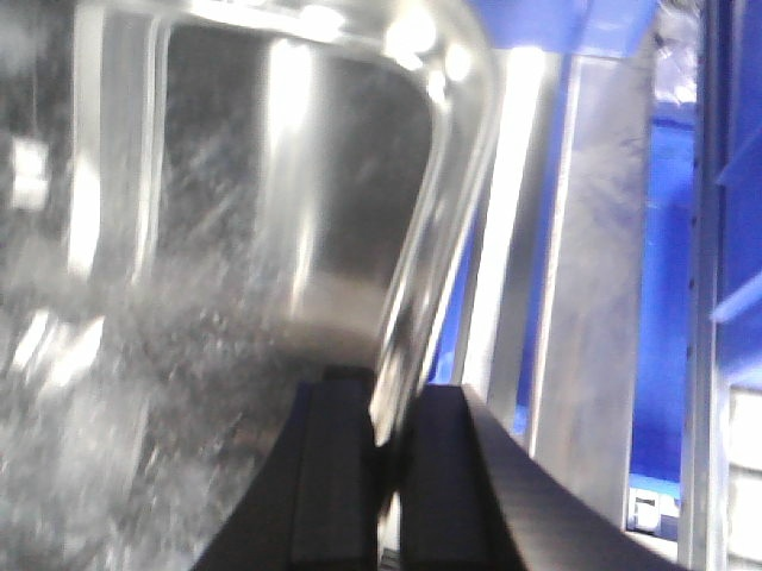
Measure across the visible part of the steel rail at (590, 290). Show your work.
Actual size ≈ 3.9 cm
Opposite edges: (545, 287), (639, 294)
Size in the image = √((639 - 545)² + (294 - 287)²) = 94 px
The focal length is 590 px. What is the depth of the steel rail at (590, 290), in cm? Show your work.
Distance from the camera = focal length · actual size / size in the image = 590 · 3.9 / 94 = 24.5 cm
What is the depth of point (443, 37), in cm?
19.3
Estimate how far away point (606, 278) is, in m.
0.25
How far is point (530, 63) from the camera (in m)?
0.29
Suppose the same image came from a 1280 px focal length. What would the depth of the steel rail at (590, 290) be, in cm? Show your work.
Distance from the camera = focal length · actual size / size in the image = 1280 · 3.9 / 94 = 53.1 cm
